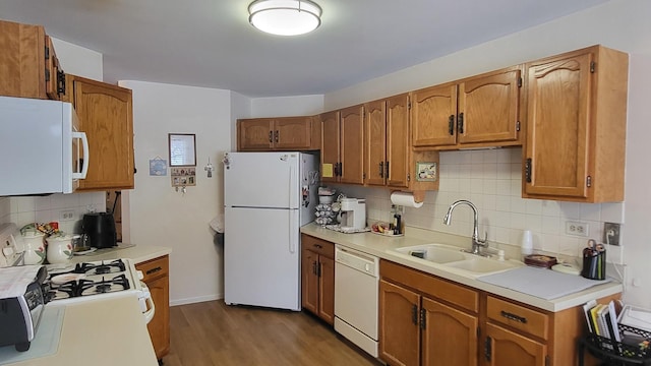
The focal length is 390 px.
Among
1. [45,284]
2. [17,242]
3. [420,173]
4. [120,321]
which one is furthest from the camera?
[420,173]

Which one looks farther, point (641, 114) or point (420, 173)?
point (420, 173)

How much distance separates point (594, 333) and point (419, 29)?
1910mm

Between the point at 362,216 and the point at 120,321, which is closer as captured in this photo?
the point at 120,321

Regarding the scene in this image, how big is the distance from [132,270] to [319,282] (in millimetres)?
1815

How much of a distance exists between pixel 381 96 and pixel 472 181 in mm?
1262

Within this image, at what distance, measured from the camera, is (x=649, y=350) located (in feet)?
5.51

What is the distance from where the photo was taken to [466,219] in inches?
115

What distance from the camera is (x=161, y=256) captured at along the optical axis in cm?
289

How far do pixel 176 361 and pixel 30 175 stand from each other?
2306 mm

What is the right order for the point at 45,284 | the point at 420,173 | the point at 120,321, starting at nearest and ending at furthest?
the point at 120,321, the point at 45,284, the point at 420,173

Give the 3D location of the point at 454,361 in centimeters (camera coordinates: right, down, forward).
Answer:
(75, 104, 229)

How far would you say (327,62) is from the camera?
3248 mm

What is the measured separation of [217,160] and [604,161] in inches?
137

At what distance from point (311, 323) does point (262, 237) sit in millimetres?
961

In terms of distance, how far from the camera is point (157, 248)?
2934mm

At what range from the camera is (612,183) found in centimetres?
200

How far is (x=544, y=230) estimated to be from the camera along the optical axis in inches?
94.3

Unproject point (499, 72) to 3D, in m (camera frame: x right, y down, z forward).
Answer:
(1.02, -0.65, 2.30)

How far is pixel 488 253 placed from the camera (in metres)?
2.69

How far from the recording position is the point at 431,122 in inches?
109

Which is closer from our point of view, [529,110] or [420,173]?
[529,110]

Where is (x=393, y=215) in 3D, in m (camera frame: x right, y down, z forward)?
(0.62, 0.29, 3.61)
